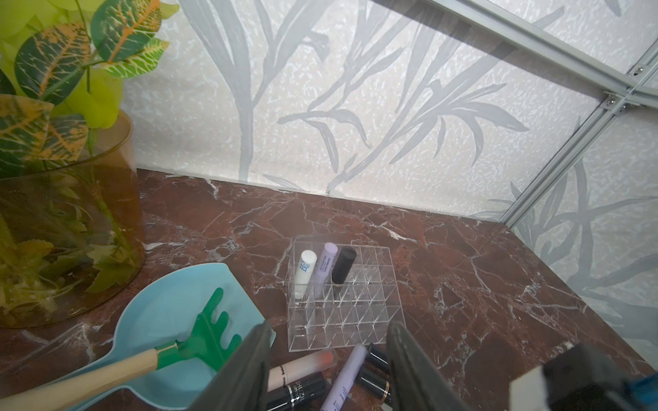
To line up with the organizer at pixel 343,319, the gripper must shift right.
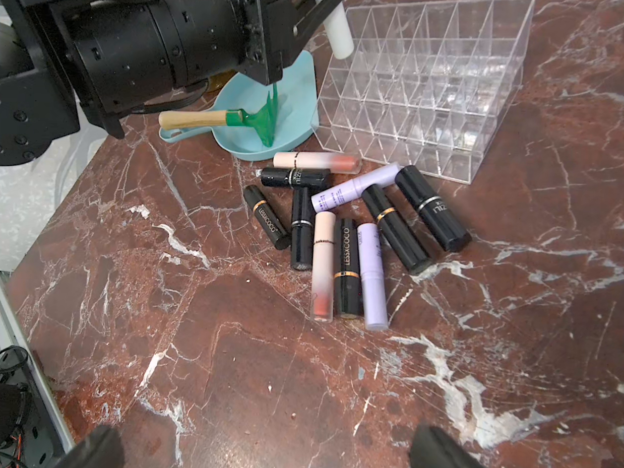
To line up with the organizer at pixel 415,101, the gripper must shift right.
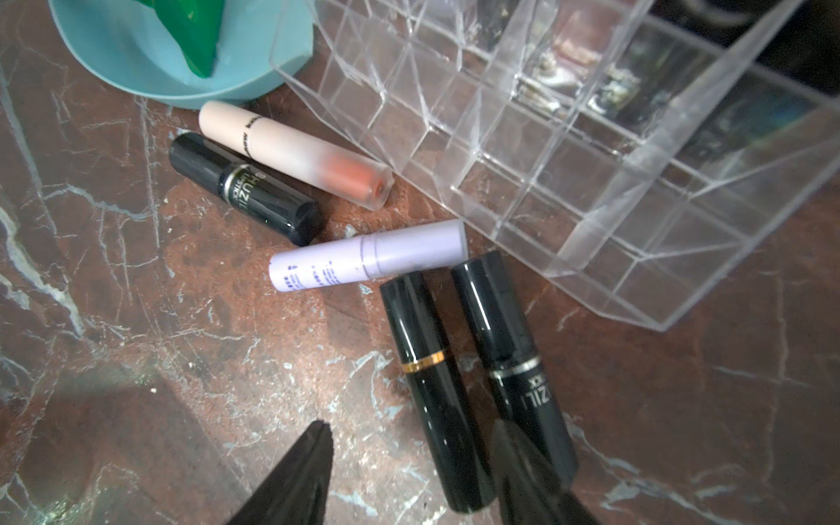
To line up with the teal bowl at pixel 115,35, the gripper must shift left.
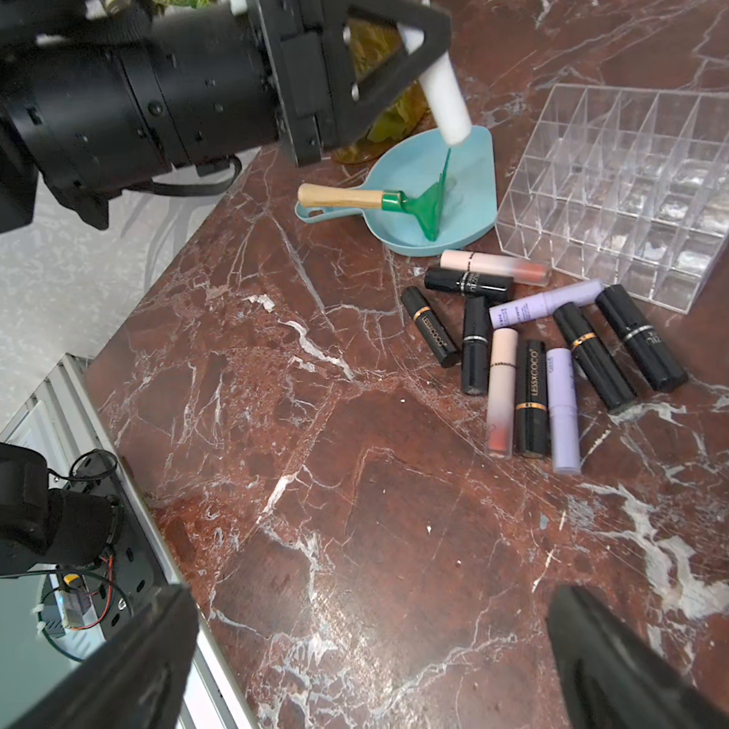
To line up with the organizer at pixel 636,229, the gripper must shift right.
